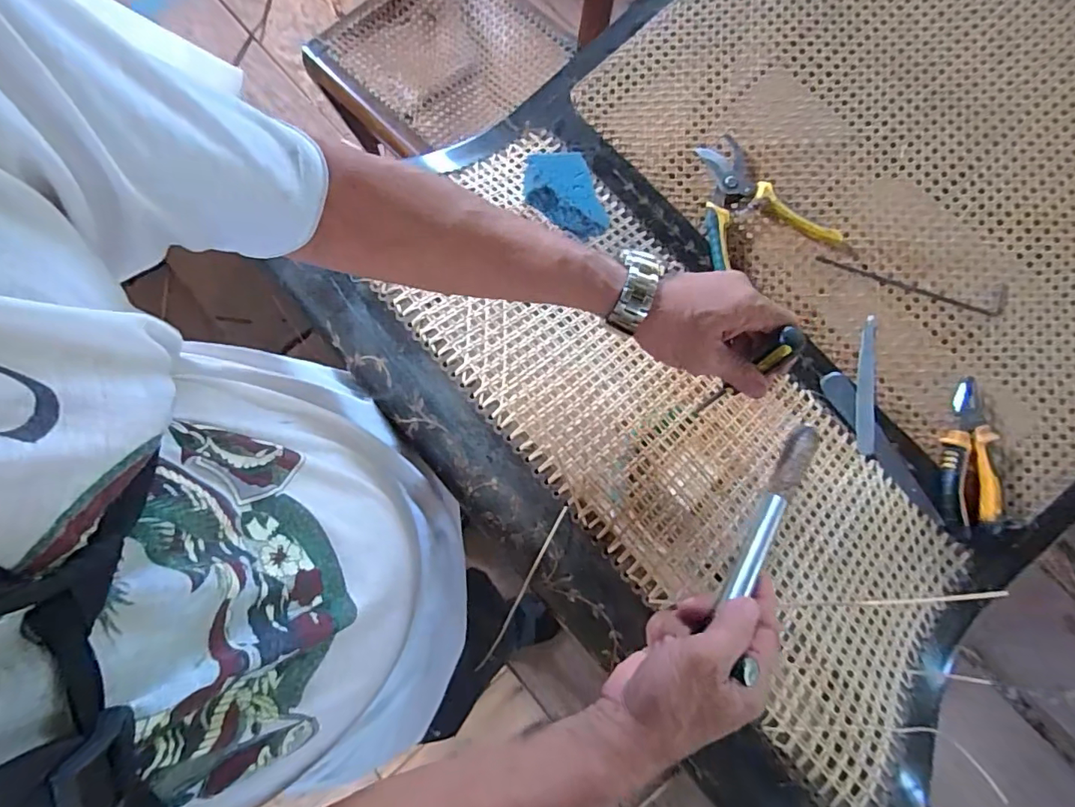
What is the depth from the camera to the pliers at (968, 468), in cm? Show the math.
Edge pixels: (963, 379), (972, 534)
Real size across the view ≈ 15.6 cm
Apparent size = sqrt((972 - 963)^2 + (534 - 379)^2) = 155 px
Focal length ≈ 510 px
Depth = focal length * real size / apparent size = 510 * 15.6 / 155 = 51.3 cm
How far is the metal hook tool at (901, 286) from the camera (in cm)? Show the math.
Edge pixels: (817, 261), (1007, 292)
Real size across the view ≈ 20.6 cm
Apparent size = sqrt((1007 - 817)^2 + (292 - 261)^2) = 193 px
Depth = focal length * real size / apparent size = 510 * 20.6 / 193 = 54.4 cm
